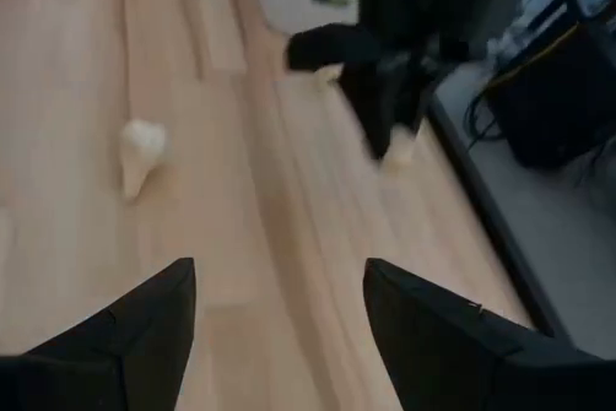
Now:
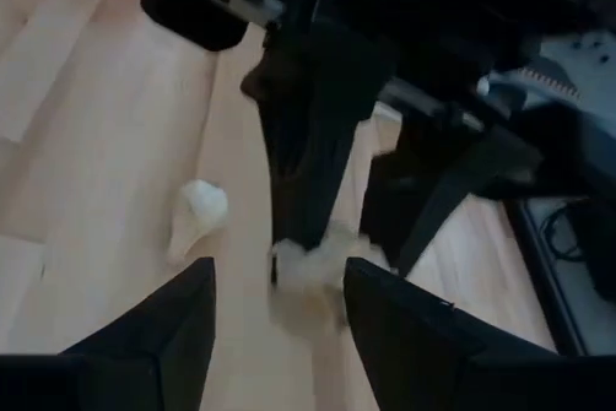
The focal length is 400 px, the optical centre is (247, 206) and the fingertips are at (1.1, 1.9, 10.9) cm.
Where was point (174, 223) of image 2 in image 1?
[123, 164]
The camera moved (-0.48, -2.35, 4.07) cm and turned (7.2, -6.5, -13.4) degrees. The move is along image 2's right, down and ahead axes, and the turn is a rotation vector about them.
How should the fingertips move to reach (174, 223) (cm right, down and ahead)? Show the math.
Same point in image 1: (123, 164)
Lens distortion: small
Without the rotation = (123, 164) rotated by (-7.2, 6.5, 13.4) degrees = (179, 193)
Disparity in y = 193 - 223 = -30 px
Pixels from centre = 193 - 206 = -13 px
Depth = (focal length · move down - pixels from centre · move ahead) / disparity = (400 · (-2.35) - (-13) · 4.07) / (-30) = (-940 - (-52.91)) / (-30) = -887.09 / (-30) = 29.6 cm
Right of the camera = (x - centre x) · depth / focal length = (174 - 247) · 29.6 / 400 = -5.4 cm
Down from the camera = (y - centre y) · depth / focal length = (223 - 206) · 29.6 / 400 = 1.3 cm
Offset = (right, down, depth) - fingertips = (-5.4, 1.3, 29.6) - (1.1, 1.9, 10.9) = (-6.5, -0.6, 18.7) cm
Between the fingers? no
